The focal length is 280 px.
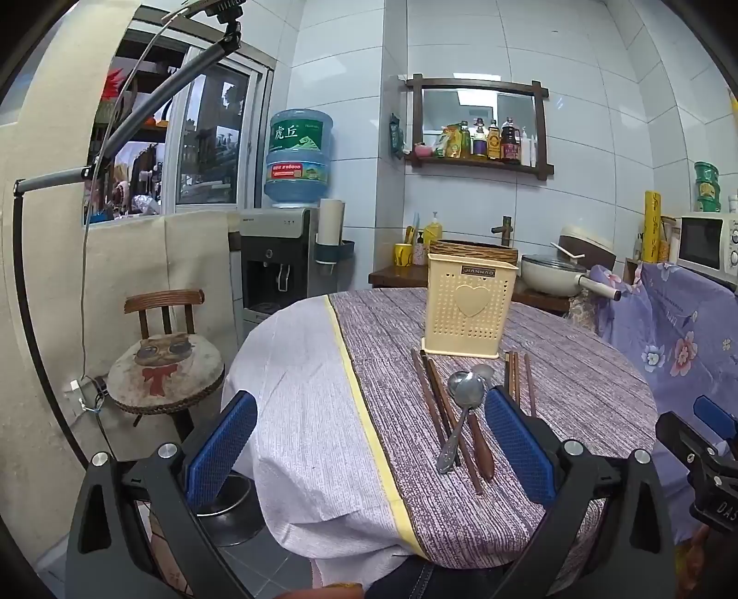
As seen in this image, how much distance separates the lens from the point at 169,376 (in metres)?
0.485

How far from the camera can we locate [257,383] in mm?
337

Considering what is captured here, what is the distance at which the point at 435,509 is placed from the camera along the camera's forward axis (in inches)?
6.91

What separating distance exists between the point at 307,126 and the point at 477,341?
0.947 metres

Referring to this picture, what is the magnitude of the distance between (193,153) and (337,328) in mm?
930

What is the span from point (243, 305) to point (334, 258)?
45.0 centimetres

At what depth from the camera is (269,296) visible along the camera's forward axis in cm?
108.4

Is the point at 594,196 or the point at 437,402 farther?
the point at 594,196

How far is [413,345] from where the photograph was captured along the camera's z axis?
478 mm

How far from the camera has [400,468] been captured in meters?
0.221

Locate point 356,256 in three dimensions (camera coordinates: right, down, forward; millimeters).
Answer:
(-57, -221, 1181)

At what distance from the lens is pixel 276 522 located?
22.3 centimetres

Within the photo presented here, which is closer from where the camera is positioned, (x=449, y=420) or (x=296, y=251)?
(x=449, y=420)

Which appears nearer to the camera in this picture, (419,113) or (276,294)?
(276,294)

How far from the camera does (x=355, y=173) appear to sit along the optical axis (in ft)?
3.532

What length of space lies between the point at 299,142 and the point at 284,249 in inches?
16.21

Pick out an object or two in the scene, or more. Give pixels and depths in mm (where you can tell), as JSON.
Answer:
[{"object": "round table", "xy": [415, 497], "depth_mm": 188}, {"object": "cream perforated utensil holder", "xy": [468, 316], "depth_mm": 421}, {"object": "water dispenser", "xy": [281, 257]}, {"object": "cat cushion", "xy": [166, 368], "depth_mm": 505}, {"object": "wooden-handled spoon", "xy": [479, 442], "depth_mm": 248}, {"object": "metal spoon", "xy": [463, 406], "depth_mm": 306}]

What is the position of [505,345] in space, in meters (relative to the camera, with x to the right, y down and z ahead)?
(0.254, 0.069, 0.484)
